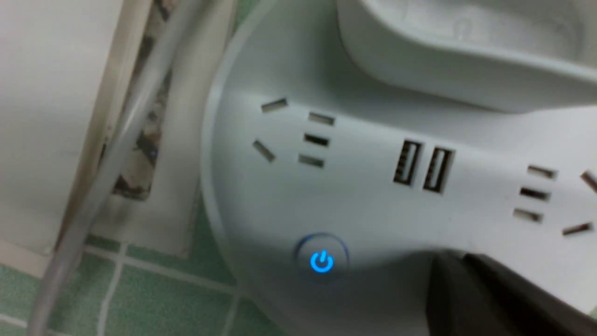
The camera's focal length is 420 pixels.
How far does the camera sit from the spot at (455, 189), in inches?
~4.8 inches

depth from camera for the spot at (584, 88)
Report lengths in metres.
~0.069 metres

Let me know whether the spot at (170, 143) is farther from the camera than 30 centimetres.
no

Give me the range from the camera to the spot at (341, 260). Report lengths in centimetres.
~12.7 centimetres

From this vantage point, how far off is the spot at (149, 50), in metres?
~0.144 metres

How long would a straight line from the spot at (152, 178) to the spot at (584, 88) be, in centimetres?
~13.4 centimetres

